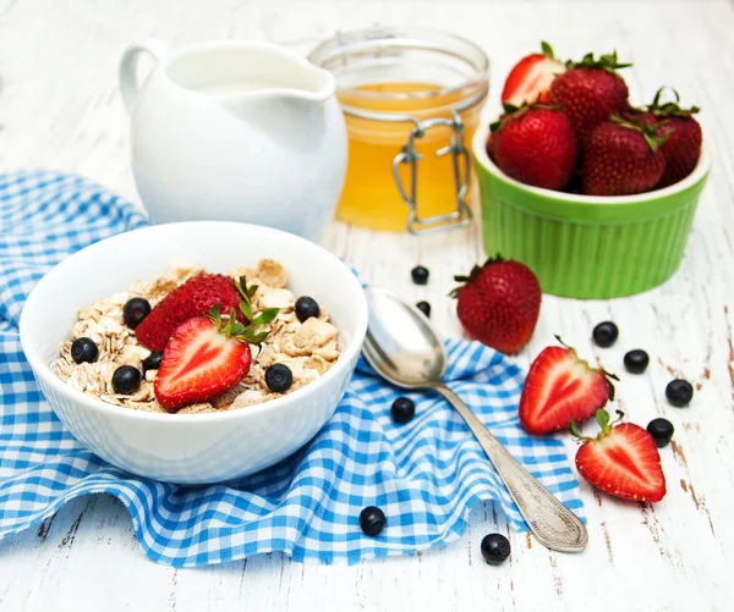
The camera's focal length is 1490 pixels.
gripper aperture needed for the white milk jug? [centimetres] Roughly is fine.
about 11 cm
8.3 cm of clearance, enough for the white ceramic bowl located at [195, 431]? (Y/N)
N
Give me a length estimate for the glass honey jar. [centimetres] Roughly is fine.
about 10 cm
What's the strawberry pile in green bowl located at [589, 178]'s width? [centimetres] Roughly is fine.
about 11 cm
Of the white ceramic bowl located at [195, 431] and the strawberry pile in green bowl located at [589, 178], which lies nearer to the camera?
the white ceramic bowl
